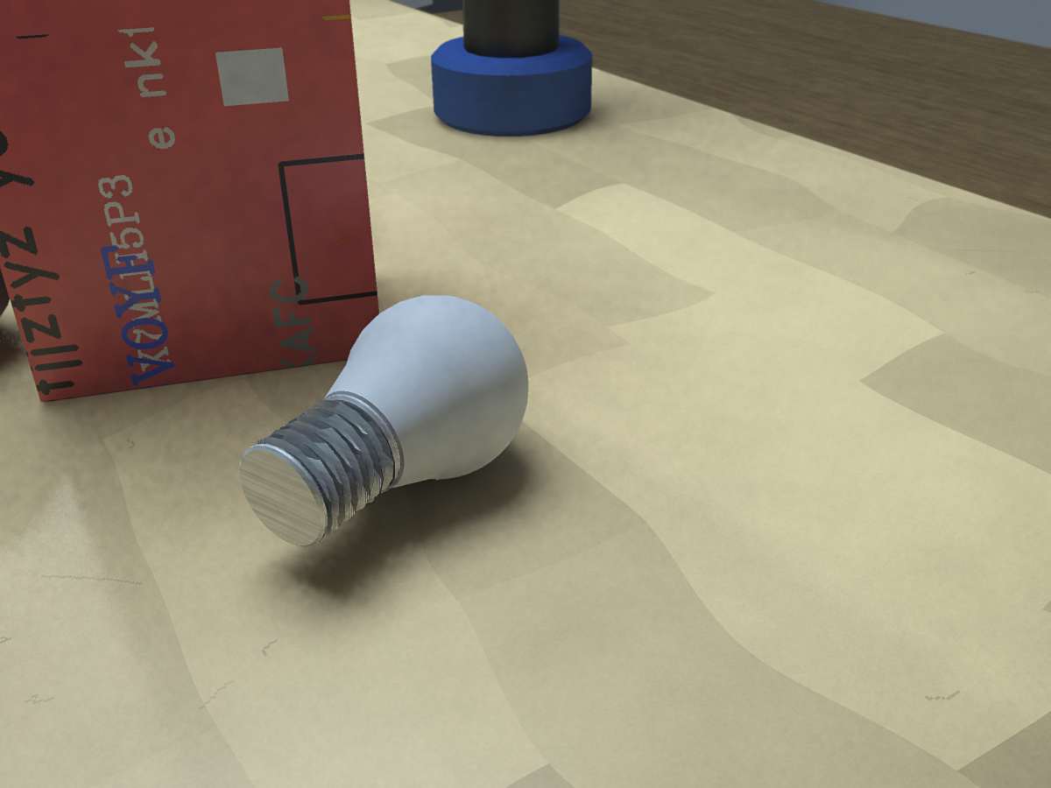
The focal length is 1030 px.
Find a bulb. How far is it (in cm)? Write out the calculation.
Pixel: (392, 418)
Edge pixels: (283, 539), (501, 322)
Span in pixels = √((501 − 283)² + (539 − 322)²) = 308 px
Physical span ≈ 7.2 cm
Distance = focal length × physical span ÷ span in pixels = 1030 × 7.2 ÷ 308 = 24.1 cm
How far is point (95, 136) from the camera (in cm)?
26.6
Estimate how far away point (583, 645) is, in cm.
21.3
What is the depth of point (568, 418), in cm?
28.8
